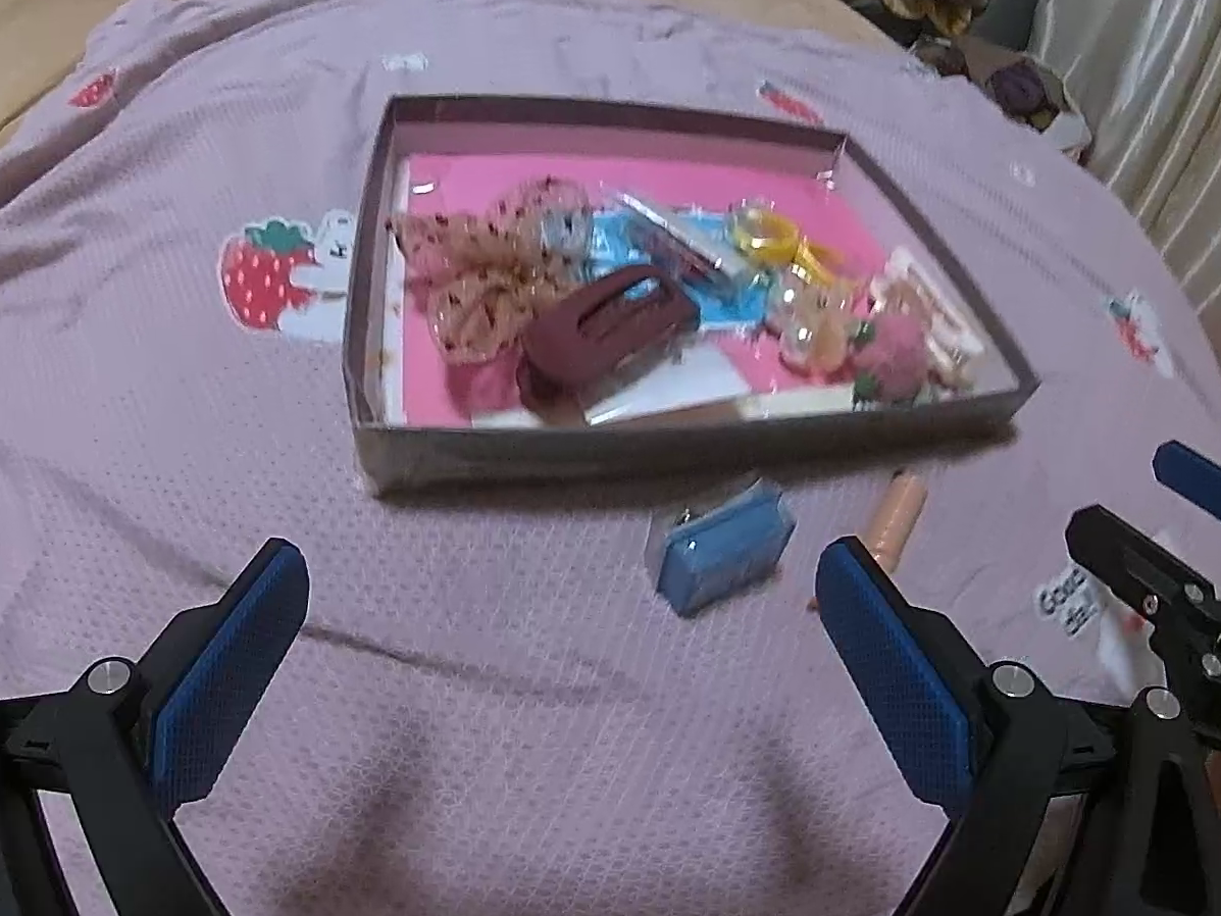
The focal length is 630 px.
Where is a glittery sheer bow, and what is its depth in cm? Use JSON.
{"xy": [488, 270], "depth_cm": 24.8}
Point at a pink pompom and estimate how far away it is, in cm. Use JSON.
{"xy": [896, 349], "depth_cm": 24.9}
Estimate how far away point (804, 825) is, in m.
0.15
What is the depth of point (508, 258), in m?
0.25
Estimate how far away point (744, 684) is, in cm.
18.1
